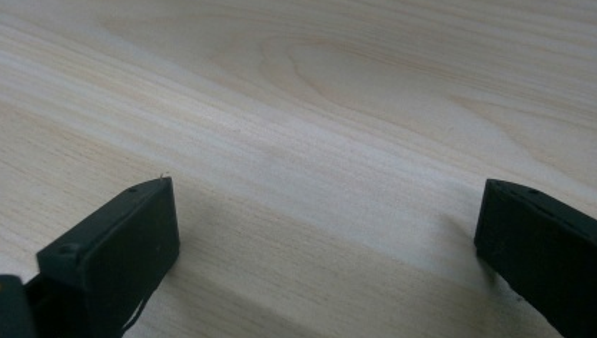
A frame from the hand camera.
line length point (130, 78) to point (268, 159) (cm): 7.0
line length point (212, 287) to point (466, 198) (cm): 8.7
point (75, 149) depth value (cm): 11.3
point (466, 198) depth (cm): 10.5
distance from point (345, 163) to point (75, 149) (cm): 9.9
